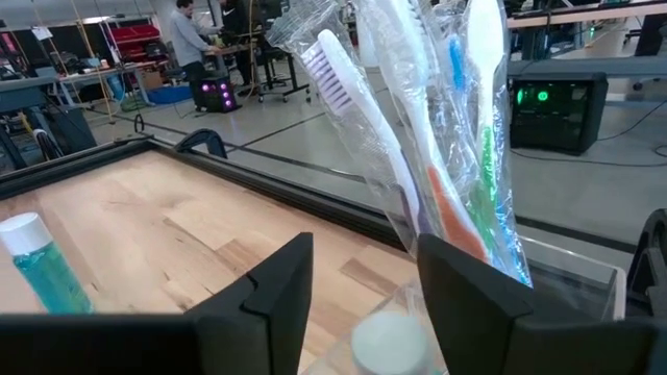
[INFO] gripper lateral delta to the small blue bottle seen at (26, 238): Left by 21.1 centimeters.
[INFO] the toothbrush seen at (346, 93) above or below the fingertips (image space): Above.
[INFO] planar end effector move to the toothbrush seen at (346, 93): Left by 0.6 centimeters and up by 4.5 centimeters.
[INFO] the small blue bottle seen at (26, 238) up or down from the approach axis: Down.
